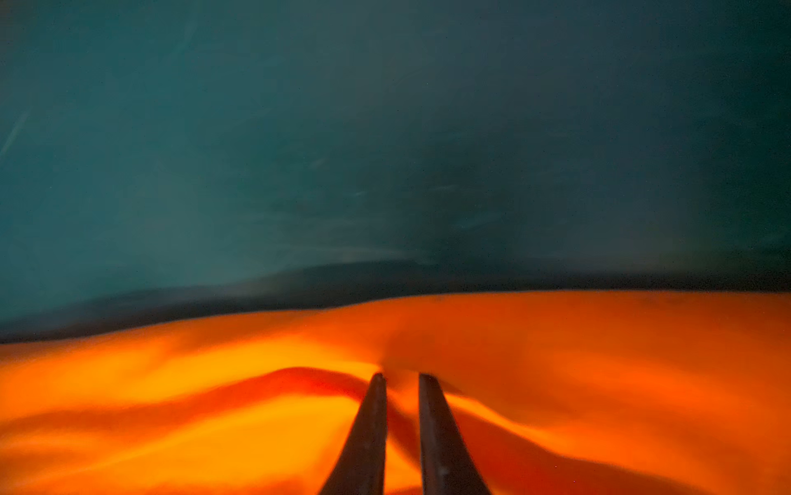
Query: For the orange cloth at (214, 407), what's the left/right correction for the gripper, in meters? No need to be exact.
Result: Left: 0.07 m.
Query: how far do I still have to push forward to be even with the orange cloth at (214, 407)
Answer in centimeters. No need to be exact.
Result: 1 cm.
